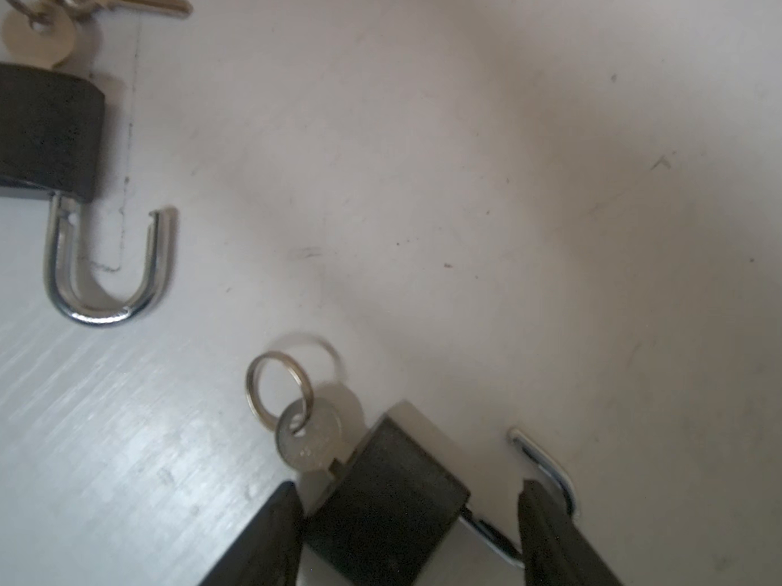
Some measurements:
> Listing them right to left as the camera sees them, which should I name first, the silver key at (309,438) or the larger black padlock at (13,128)?
the silver key
> If a person looks straight into the lens, is the larger black padlock at (13,128) on their left side relative to the silver key at (309,438)?
no
